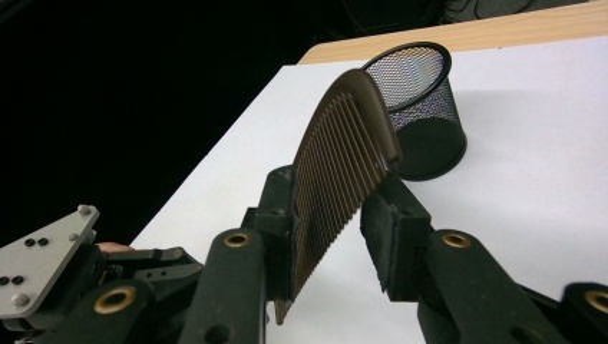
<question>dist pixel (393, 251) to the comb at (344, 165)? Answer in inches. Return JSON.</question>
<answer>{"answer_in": 1.1}</answer>
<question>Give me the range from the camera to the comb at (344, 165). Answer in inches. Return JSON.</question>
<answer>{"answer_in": 3.6}</answer>
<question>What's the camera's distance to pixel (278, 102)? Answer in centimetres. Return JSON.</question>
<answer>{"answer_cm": 55.3}</answer>
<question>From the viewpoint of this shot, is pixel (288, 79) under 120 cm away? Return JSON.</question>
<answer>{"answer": true}</answer>
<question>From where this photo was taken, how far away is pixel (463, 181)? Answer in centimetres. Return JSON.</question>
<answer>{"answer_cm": 28.0}</answer>
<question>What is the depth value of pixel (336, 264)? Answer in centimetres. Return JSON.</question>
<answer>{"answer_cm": 29.4}</answer>
